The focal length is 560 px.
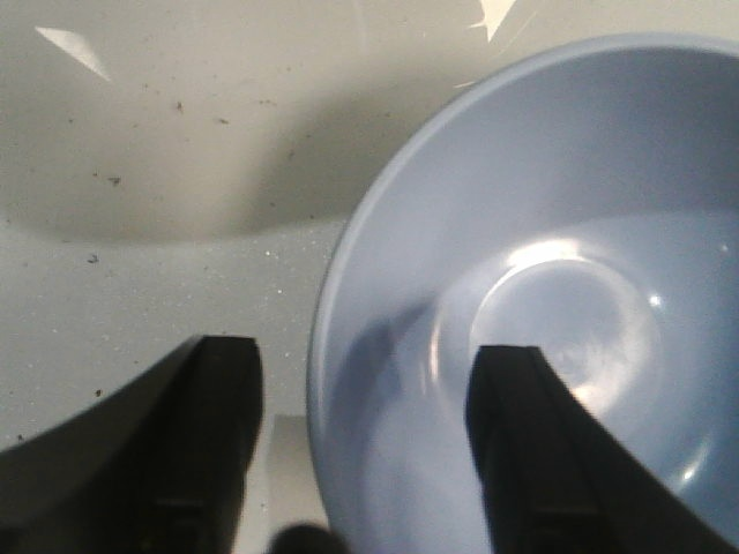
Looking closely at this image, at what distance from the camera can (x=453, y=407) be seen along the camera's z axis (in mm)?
153

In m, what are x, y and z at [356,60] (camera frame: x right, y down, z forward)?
(-0.004, -0.056, 0.167)

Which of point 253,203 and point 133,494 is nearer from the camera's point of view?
point 133,494

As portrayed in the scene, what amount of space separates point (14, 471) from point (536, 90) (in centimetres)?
10.8

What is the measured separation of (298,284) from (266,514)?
63 millimetres

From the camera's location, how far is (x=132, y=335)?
0.159 meters

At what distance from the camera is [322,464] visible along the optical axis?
10.3 cm

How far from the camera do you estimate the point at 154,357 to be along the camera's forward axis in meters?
0.158

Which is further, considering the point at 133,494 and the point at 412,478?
the point at 412,478

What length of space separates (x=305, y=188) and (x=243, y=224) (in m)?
0.021

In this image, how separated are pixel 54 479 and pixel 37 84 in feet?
0.444

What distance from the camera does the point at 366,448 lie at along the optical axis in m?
0.130

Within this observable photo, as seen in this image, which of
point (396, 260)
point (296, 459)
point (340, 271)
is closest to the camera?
point (340, 271)

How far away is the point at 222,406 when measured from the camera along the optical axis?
92 mm

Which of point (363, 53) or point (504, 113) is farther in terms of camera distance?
point (363, 53)

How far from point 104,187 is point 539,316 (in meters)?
0.129

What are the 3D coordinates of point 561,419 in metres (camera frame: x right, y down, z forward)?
(0.030, 0.026, 0.089)

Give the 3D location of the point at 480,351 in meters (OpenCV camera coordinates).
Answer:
(0.021, 0.019, 0.108)

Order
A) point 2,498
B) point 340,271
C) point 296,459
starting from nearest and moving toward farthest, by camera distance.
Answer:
point 2,498
point 340,271
point 296,459

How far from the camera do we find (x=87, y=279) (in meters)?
0.160

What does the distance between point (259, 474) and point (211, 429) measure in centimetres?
7.8

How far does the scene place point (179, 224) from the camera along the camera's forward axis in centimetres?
16.2

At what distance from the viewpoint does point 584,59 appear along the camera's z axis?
112 mm
